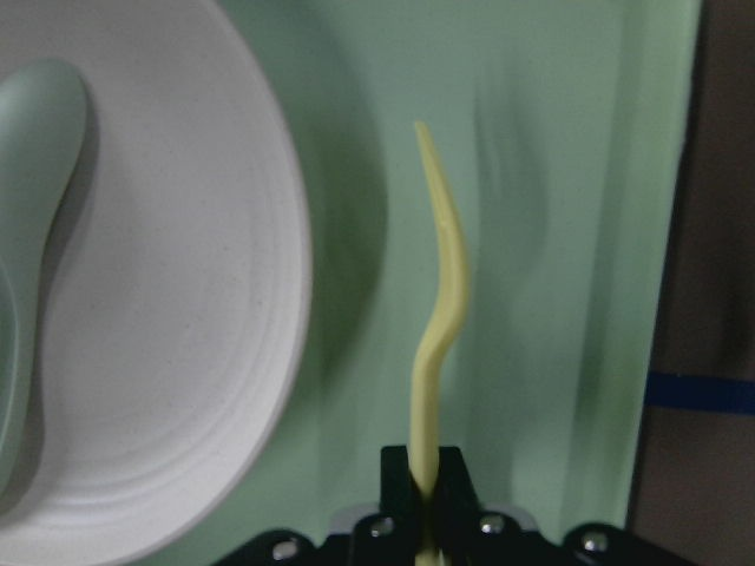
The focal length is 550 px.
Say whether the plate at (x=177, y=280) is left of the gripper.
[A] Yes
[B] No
A
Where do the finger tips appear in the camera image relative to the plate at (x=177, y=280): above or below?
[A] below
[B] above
A
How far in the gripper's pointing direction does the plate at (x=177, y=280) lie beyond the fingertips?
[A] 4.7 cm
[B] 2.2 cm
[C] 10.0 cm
B
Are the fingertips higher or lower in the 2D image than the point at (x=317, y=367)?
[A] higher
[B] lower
B
